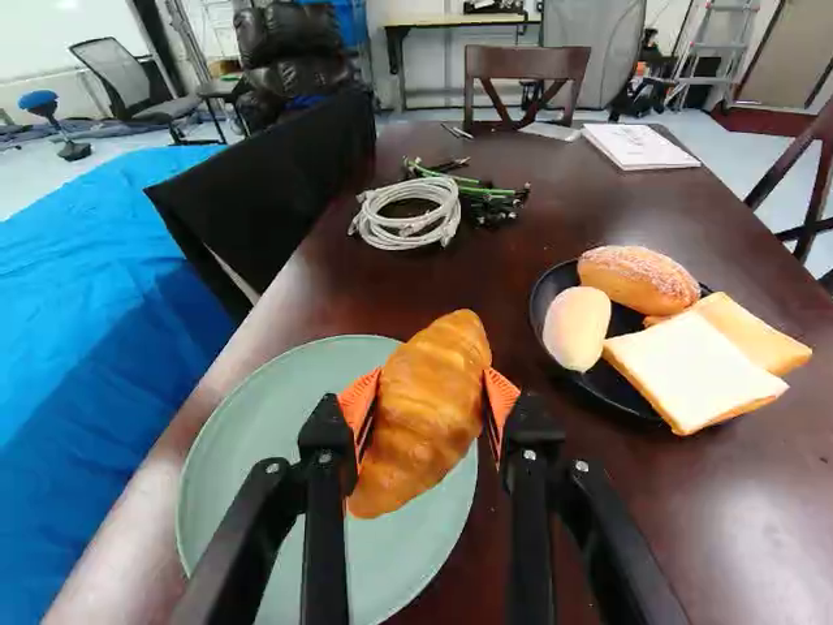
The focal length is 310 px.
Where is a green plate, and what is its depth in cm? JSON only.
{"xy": [242, 457], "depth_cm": 28.0}
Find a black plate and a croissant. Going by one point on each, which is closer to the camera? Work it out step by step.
Black plate: at (609, 387), depth ≈ 31.9 cm
Croissant: at (424, 412), depth ≈ 15.3 cm
Depths: 15.3 < 31.9
Closer: croissant
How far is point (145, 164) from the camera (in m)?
1.326
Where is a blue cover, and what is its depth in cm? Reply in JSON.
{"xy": [106, 389], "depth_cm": 67.7}
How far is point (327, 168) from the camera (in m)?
0.675
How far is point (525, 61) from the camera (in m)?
0.960
